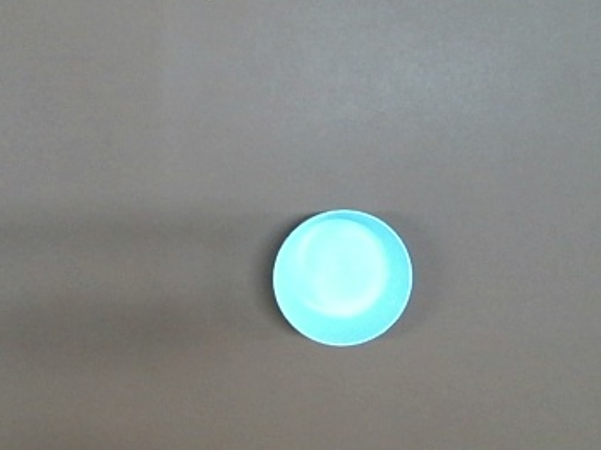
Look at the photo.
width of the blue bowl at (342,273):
5 in
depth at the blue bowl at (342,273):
24 in
